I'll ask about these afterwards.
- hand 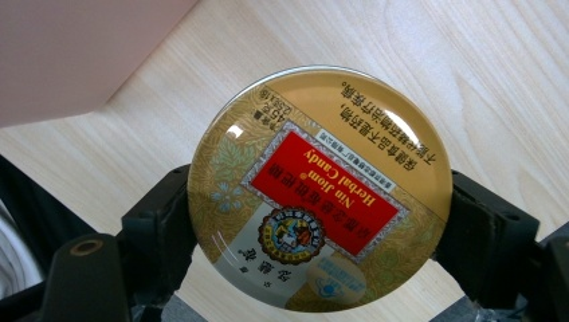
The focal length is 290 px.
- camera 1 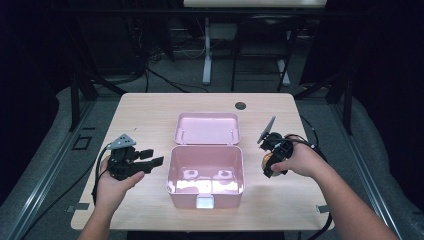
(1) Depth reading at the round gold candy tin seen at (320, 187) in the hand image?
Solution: ~2.6 in.
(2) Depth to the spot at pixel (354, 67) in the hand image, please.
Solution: ~7.4 in.
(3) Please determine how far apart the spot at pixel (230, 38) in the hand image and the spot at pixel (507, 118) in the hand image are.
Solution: ~7.6 in.
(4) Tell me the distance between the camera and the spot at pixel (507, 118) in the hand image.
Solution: ~7.7 in.
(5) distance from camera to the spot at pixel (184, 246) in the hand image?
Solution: ~2.9 in.
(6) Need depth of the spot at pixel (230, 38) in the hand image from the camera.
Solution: ~7.1 in.
